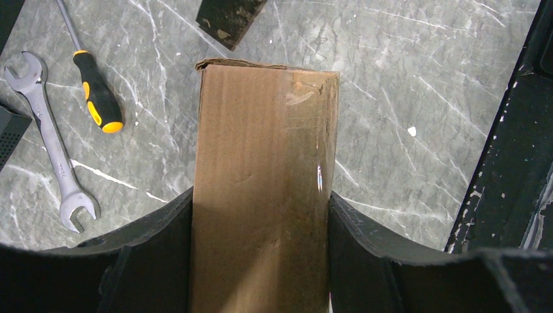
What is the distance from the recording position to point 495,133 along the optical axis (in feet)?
0.940

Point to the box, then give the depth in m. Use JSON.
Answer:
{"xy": [261, 124], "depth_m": 0.123}

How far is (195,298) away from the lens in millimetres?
115

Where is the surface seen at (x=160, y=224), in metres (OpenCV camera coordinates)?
(-0.038, 0.022, 0.092)

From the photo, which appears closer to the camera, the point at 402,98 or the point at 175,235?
the point at 175,235

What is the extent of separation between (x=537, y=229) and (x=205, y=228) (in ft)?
1.083

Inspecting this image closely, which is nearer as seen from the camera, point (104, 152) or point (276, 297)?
point (276, 297)

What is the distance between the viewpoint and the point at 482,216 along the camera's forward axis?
0.282 meters

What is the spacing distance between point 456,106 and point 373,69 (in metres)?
0.093

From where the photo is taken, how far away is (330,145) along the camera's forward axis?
0.126 metres

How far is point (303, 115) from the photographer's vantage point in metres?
0.123

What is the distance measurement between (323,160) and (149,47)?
0.296 meters

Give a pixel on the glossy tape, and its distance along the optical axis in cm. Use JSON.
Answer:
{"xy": [318, 130], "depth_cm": 12.3}

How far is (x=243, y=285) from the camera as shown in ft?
0.380

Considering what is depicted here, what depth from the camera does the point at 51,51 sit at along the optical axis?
33.9 centimetres

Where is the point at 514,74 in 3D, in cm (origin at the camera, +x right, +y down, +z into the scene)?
(24.8, -8.8, 28.9)

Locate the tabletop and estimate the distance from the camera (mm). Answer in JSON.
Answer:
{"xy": [405, 85], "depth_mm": 298}

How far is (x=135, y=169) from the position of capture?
1.048ft

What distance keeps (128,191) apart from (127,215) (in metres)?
0.027
